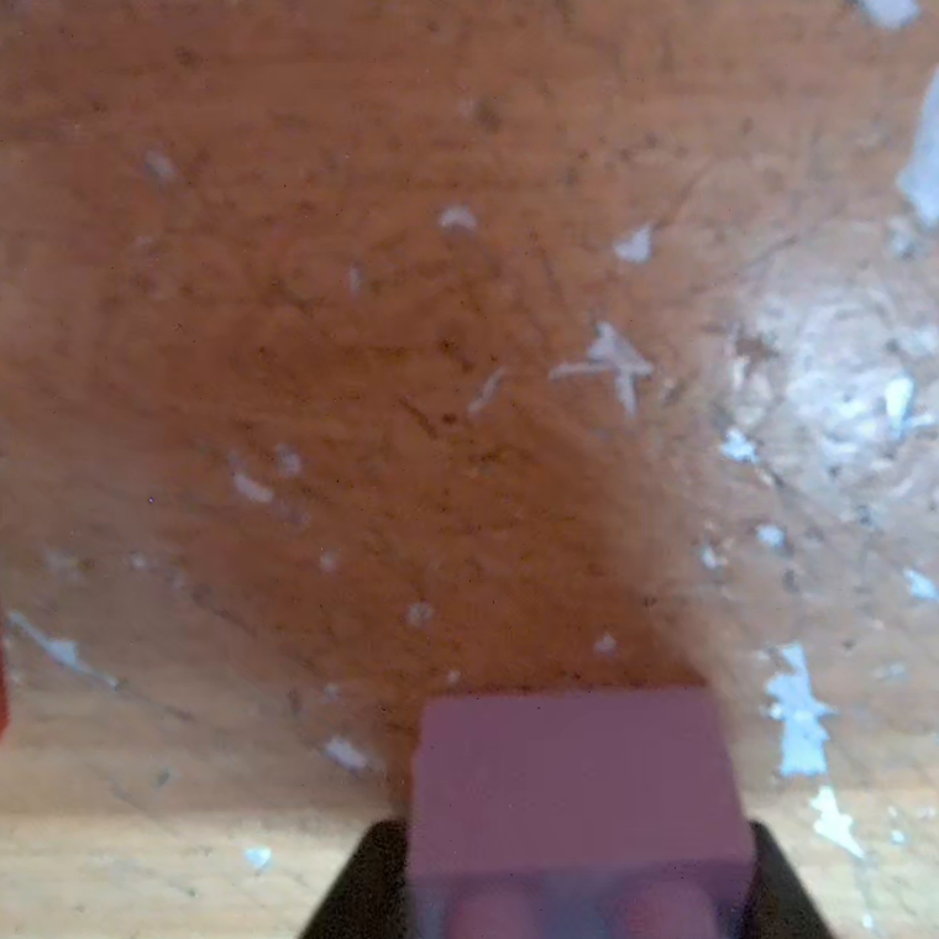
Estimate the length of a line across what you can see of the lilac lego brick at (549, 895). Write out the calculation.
Actual span ≈ 3.0 cm
Opposite edges: (414, 902), (747, 886)
Apparent span = sqrt((747 - 414)^2 + (902 - 886)^2) = 333 px
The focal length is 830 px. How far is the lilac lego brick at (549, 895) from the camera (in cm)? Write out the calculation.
Depth = focal length * actual span / apparent span = 830 * 3.0 / 333 = 7.5 cm
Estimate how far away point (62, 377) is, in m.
0.070
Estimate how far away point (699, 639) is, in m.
0.088
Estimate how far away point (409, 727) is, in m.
0.091
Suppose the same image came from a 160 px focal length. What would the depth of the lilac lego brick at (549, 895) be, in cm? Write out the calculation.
Depth = focal length * actual span / apparent span = 160 * 3.0 / 333 = 1.4 cm
